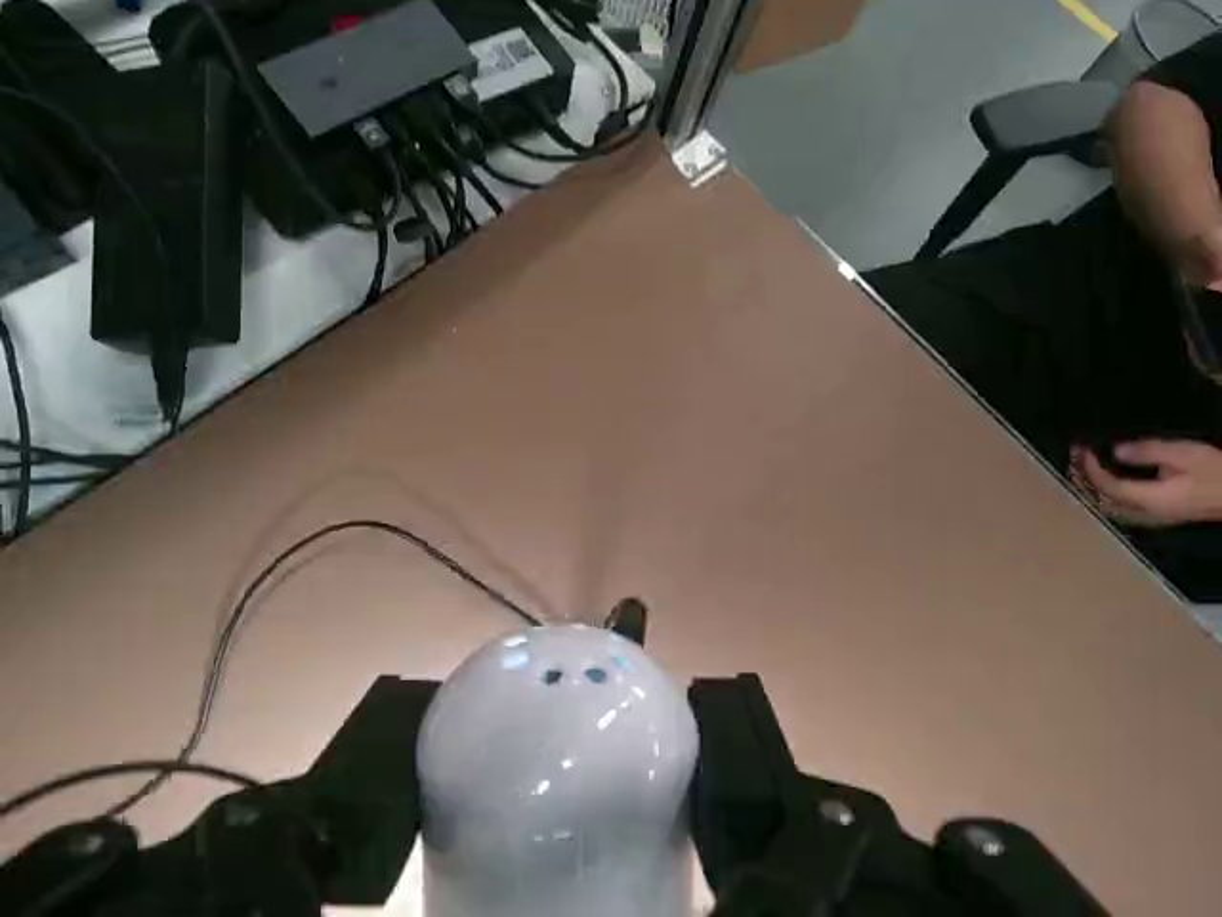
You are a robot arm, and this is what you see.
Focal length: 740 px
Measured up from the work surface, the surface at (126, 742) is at 0 mm.
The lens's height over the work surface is 490 mm.
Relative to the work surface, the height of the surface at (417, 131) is 46 mm.
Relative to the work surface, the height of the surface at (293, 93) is 66 mm.
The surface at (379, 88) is 64 mm above the work surface.
